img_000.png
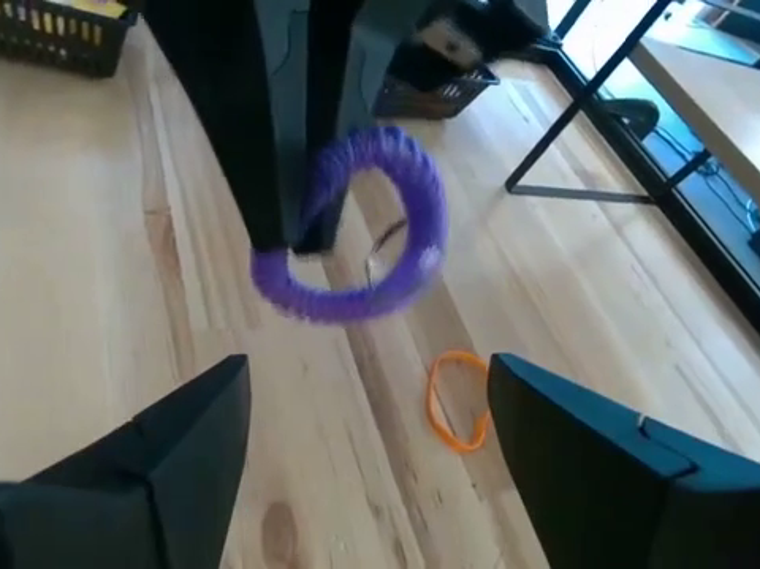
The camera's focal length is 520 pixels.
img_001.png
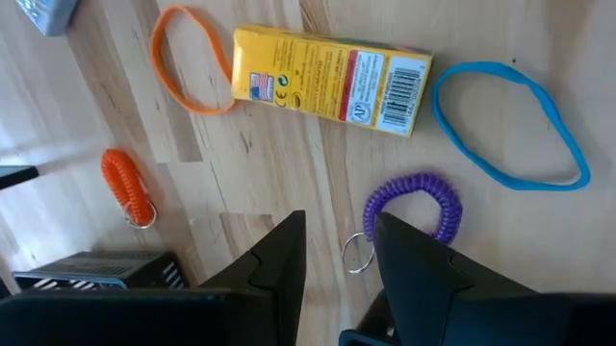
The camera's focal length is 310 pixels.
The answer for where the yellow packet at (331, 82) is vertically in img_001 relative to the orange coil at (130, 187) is up.
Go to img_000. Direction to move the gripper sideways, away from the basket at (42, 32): right.
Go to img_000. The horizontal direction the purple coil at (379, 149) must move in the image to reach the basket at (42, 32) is left.
